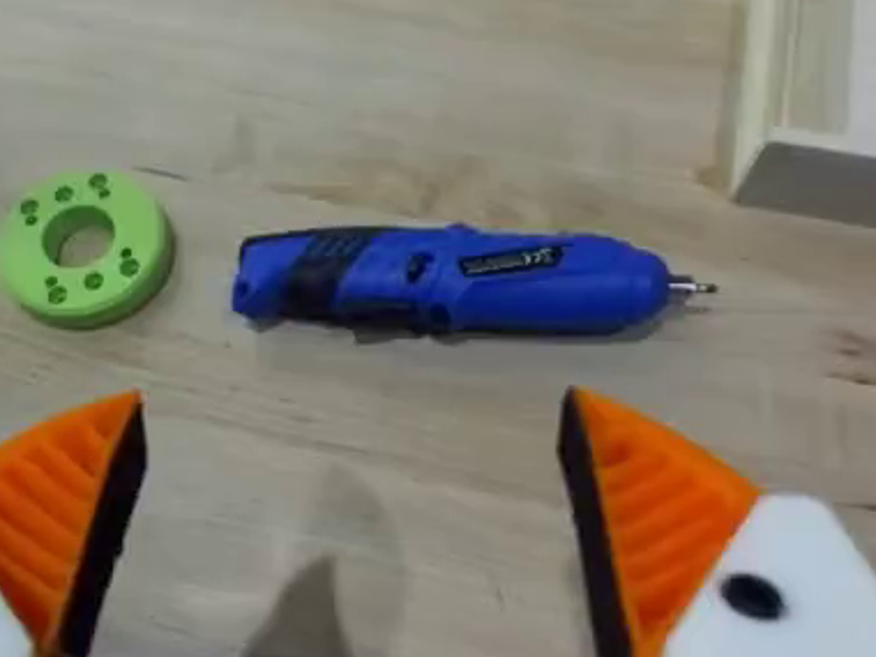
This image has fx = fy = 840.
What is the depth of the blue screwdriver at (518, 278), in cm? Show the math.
Physical size ≈ 22.1 cm
Opposite edges: (236, 278), (692, 278)
Size in pixels = 692 - 236 = 456 px
Depth = focal length × physical size / size in pixels = 840 × 22.1 / 456 = 40.7 cm
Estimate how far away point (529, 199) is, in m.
0.449
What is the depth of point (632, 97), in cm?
46.9
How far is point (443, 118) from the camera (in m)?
0.473
